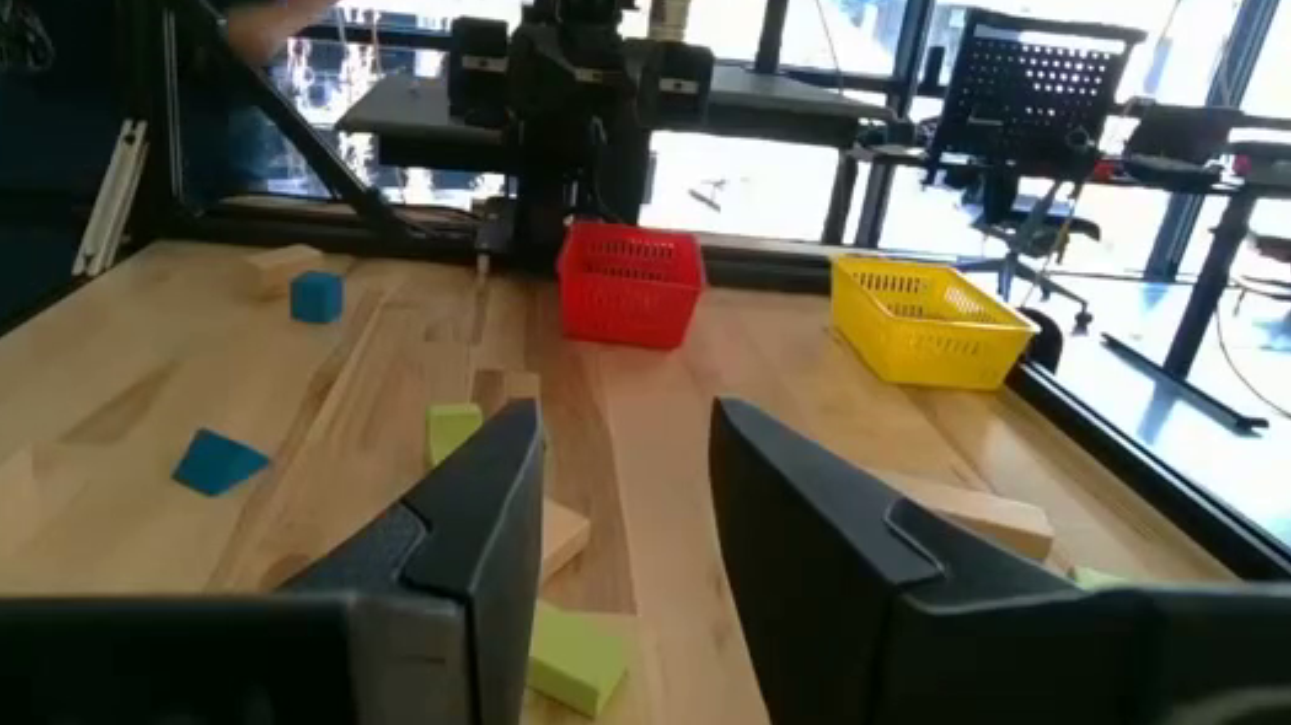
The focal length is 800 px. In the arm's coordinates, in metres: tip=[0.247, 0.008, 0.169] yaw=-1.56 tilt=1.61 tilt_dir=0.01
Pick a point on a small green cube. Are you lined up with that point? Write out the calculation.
Small green cube: at (579, 657)
Going straight down, the gripper lands: below the image
Error right in the image ≈ 0.016 m
Error up in the image ≈ 0.145 m
Image right, in the arm's axes = (cos(yaw), sin(yaw)) = (cos(-1.56), sin(-1.56)) = (0.011, -1.000)
Image up, in the arm's axes = (-sin(yaw), cos(yaw)) = (1.000, 0.011)
Move = error right × image right + error up × image up = 0.016 × (0.011, -1.000) + 0.145 × (1.000, 0.011) = (0.145, -0.014) m
New position = tip + move = (0.247, 0.008) + (0.145, -0.014) = (0.392, -0.006) m
Length of the move = √(0.145² + (-0.014)²) = 0.146 m
Lined up (within 0.02 m)? 0.146 ≥ 0.02, so no
